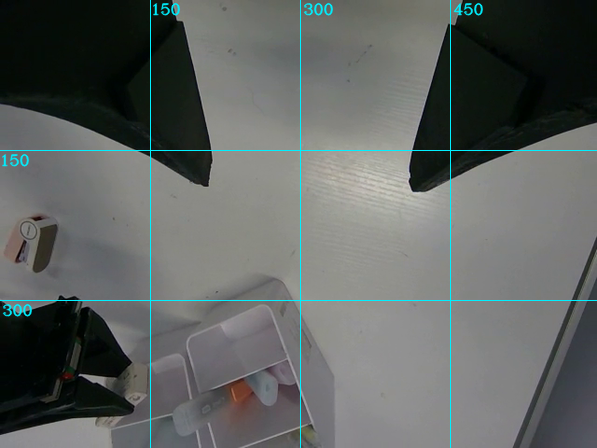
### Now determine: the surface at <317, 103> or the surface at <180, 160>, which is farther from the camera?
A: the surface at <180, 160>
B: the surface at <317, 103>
B

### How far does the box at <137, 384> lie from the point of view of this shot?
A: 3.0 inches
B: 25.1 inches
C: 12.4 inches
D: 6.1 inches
C

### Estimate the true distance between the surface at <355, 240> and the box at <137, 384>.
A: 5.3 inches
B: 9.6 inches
B

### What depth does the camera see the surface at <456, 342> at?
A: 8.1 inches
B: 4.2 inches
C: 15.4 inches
C

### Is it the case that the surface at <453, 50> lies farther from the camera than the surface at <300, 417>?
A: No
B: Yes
A

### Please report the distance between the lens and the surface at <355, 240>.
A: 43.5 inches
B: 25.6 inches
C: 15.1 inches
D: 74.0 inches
C

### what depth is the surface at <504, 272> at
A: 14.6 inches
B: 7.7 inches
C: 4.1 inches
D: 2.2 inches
A

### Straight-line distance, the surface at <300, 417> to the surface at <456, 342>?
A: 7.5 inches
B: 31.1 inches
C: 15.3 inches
A

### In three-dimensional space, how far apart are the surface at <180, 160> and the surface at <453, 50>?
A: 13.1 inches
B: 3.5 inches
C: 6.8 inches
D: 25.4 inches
B

